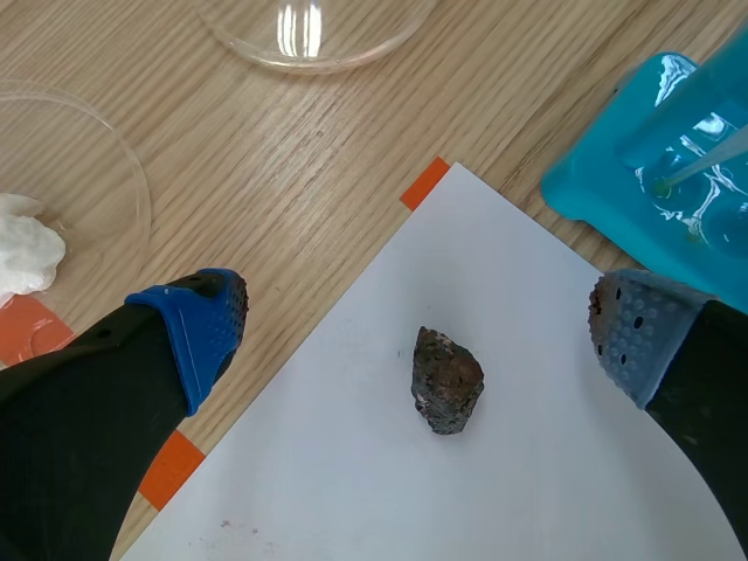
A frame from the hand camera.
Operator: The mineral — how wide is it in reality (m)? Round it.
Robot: 0.02
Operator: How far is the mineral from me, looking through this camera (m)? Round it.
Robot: 0.12
